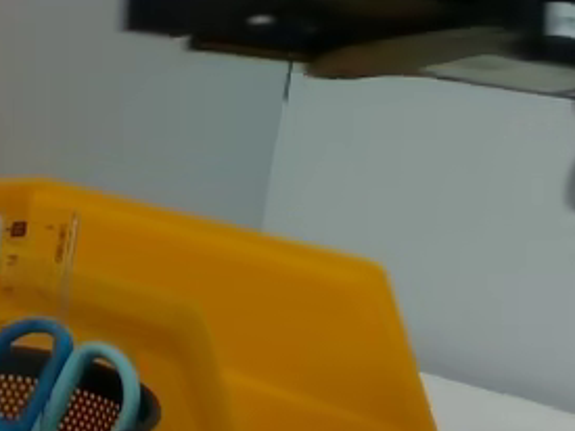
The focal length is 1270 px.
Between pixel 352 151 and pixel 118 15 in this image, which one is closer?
pixel 118 15

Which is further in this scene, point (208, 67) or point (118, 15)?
point (208, 67)

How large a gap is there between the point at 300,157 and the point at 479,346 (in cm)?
17.8

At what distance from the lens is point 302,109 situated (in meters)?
0.901

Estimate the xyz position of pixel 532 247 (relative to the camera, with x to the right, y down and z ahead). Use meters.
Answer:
(0.159, 0.020, 0.844)

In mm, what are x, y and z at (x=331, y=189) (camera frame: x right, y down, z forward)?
(31, -18, 898)

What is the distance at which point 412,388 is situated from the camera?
0.513 meters

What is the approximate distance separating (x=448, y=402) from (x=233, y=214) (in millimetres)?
191

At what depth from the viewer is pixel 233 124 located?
84.2cm

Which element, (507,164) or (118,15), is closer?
(118,15)

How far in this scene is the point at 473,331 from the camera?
0.866 metres

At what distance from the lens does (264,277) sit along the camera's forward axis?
536mm

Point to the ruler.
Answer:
(65,252)

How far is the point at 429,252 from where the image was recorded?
873mm

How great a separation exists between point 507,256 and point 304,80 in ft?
0.607

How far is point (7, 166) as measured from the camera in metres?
0.626

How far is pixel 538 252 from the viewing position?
2.767 ft

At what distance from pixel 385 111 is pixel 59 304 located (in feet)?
1.589
